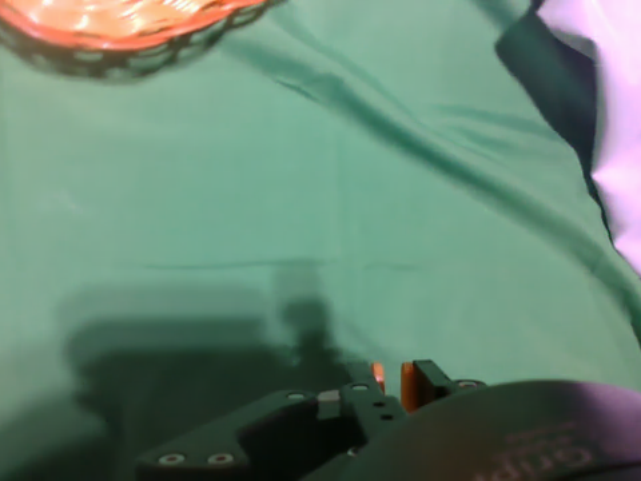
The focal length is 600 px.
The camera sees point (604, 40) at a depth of 33.2 cm.
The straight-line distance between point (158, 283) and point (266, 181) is 8.1 cm.
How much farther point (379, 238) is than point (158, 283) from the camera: 4.7 cm.
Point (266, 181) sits 33.1 cm from the camera.
